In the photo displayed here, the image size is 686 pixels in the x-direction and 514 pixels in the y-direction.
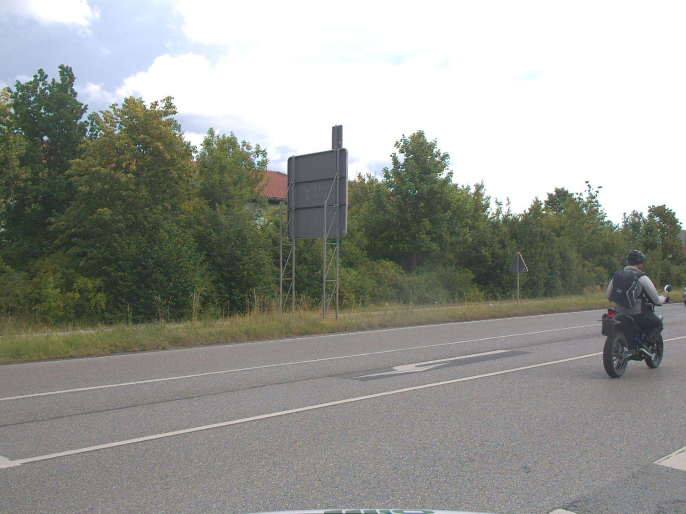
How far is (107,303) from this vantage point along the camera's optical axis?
73.4 ft

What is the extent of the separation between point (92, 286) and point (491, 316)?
12819mm

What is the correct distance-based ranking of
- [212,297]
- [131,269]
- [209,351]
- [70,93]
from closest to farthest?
[209,351] < [131,269] < [212,297] < [70,93]

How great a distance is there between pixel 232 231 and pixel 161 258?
11.9ft

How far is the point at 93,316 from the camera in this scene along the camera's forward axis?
23.4m

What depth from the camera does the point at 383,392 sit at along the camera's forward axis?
8700mm

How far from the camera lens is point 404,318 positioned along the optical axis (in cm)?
2001

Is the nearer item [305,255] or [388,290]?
[305,255]

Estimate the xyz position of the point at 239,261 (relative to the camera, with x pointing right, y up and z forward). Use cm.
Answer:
(-372, -16, 2489)

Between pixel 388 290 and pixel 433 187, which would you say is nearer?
pixel 388 290

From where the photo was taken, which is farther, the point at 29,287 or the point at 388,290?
the point at 388,290

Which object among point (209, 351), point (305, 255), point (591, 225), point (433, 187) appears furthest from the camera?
point (591, 225)

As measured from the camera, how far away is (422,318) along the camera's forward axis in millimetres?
20418

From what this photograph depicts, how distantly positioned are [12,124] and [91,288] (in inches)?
588

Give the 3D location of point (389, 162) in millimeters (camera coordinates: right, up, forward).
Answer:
(2379, 4562, 35130)

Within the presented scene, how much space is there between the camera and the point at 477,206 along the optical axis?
39.7m

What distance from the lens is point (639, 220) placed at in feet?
181

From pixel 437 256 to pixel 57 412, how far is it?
1175 inches

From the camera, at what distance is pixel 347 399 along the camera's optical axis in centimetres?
835

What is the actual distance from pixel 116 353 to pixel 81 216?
1577 cm

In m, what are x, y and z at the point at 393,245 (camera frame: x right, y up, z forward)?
(2.85, 0.60, 38.68)

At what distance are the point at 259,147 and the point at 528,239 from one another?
1649 centimetres

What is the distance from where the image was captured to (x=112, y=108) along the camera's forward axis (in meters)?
24.5
